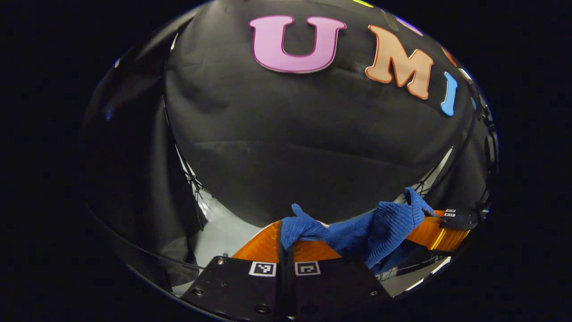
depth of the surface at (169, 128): 17.9 inches
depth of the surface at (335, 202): 24.0 inches
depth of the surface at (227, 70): 12.3 inches
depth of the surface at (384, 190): 21.6 inches
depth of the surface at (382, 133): 15.1 inches
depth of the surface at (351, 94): 12.8 inches
